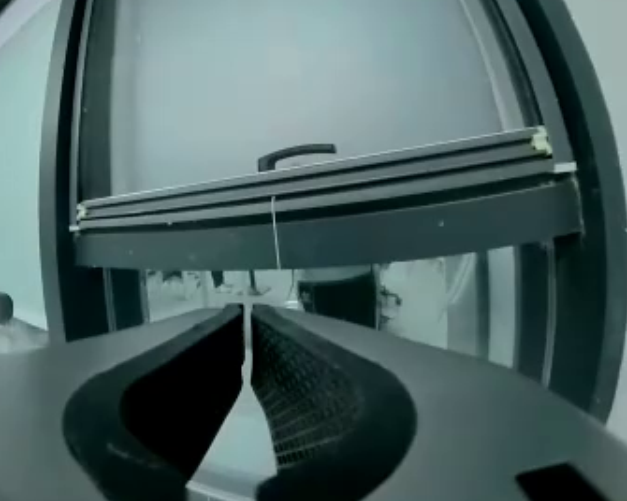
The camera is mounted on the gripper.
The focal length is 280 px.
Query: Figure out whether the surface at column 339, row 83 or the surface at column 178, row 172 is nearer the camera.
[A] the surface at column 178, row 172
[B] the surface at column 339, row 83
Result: B
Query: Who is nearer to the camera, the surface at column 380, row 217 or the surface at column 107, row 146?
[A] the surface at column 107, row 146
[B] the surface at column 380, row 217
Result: B
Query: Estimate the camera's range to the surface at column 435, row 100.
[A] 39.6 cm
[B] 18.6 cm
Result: A
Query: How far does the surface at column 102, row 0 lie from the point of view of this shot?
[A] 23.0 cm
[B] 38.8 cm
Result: B
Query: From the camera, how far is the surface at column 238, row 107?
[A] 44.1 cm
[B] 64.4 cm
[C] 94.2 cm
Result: A
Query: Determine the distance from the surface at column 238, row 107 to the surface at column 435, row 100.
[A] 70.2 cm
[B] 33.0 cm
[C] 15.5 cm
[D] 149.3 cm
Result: B
